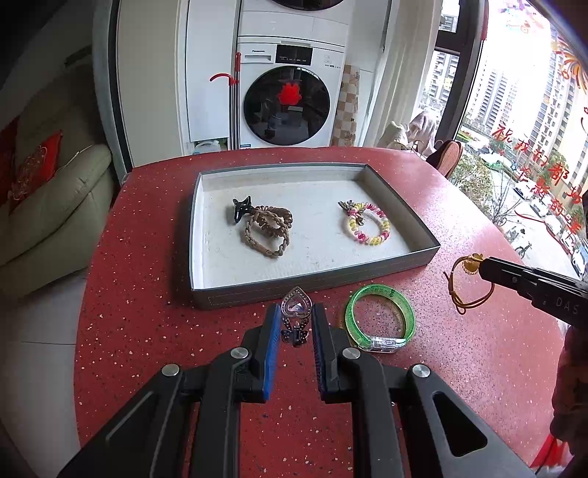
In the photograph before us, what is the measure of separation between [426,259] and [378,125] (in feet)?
3.997

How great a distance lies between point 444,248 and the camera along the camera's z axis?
30.5 cm

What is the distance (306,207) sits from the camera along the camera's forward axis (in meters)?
0.320

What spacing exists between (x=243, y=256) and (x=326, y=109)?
1.257 meters

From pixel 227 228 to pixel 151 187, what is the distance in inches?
8.05

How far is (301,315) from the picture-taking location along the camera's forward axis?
0.422ft

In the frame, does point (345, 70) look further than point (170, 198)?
Yes

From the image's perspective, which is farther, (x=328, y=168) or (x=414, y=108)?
(x=414, y=108)

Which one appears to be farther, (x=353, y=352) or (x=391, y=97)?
(x=391, y=97)

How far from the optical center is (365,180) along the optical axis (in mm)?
390

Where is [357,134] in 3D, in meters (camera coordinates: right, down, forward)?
(0.434, -0.828, 1.415)

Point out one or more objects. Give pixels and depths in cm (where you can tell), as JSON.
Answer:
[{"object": "sofa", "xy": [48, 206]}, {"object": "pink-and-yellow coil bracelet", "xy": [368, 228]}, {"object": "green translucent bangle", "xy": [380, 324]}, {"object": "silver heart-shaped pendant clip", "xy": [296, 308], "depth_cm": 13.0}, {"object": "washing machine", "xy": [290, 99], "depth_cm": 105.2}, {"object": "grey tray", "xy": [316, 283], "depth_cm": 21.7}]

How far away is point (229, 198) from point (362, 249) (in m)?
0.203

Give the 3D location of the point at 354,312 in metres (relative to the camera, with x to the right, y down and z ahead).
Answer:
(0.059, 0.062, 0.220)

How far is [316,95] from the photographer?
42.05 inches

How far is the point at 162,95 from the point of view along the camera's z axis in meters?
0.619

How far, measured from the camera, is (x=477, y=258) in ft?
0.528

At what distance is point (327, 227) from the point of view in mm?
296
